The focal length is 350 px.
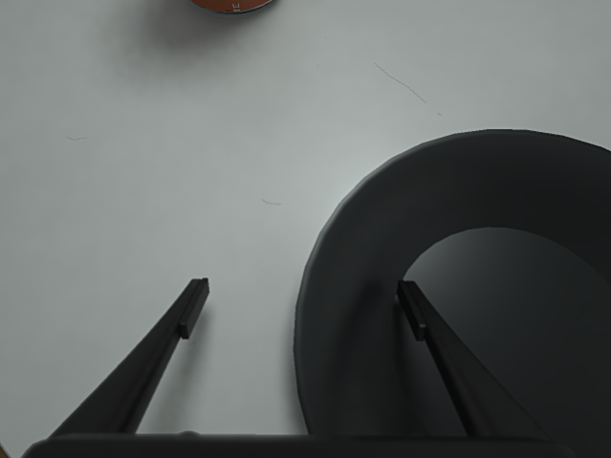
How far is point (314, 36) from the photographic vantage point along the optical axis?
194 millimetres

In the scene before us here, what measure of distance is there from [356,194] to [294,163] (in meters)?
0.044

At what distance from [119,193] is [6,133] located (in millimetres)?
74

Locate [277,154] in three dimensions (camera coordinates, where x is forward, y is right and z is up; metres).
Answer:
(0.170, -0.013, 0.036)

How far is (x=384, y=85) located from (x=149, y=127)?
12.1 cm

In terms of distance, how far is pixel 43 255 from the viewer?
0.158 meters

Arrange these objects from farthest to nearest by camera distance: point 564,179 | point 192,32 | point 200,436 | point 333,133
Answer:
point 192,32 → point 333,133 → point 564,179 → point 200,436

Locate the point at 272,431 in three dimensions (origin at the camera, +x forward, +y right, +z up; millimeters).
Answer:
(130, -12, -74)

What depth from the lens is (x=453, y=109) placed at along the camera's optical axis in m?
0.174

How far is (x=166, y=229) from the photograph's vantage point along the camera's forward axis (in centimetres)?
15.9

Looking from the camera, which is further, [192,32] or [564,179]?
[192,32]

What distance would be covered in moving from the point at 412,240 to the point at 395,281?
1.8 cm

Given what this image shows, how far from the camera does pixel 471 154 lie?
0.473ft

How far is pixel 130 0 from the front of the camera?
0.210 m

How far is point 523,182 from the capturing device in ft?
0.477

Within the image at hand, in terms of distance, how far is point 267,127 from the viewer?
176mm

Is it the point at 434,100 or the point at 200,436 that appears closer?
the point at 200,436

